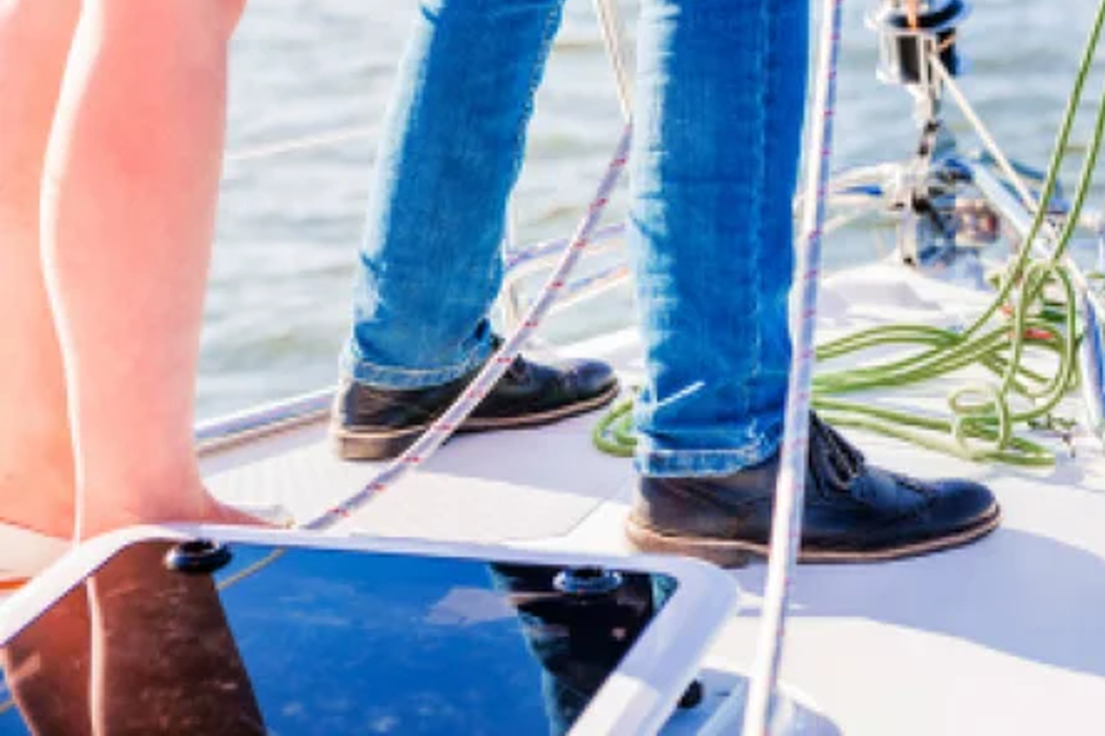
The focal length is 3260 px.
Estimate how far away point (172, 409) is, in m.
2.362
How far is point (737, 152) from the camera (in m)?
2.482
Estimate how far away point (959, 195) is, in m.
3.401
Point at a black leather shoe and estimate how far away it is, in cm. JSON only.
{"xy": [832, 508], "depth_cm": 260.7}
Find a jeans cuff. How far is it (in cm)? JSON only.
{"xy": [409, 374], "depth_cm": 283.2}
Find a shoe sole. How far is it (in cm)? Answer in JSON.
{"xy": [810, 558], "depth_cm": 261.3}
